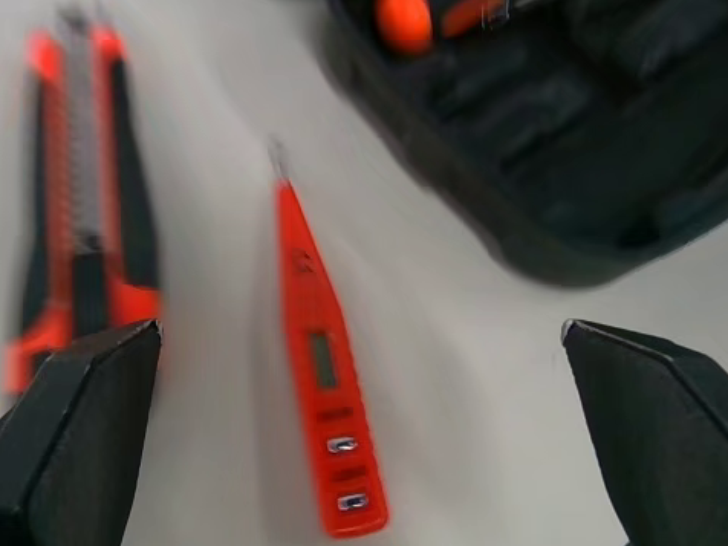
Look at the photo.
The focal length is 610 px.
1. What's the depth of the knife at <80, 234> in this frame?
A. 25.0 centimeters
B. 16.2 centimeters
B
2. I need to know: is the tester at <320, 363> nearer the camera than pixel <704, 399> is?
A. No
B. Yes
A
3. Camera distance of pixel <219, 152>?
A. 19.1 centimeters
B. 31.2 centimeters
A
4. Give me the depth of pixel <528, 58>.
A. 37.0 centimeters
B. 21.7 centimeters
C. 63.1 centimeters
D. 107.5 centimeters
B
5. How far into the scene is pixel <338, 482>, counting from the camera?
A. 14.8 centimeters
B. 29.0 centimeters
A
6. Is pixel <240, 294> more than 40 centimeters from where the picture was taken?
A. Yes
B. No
B
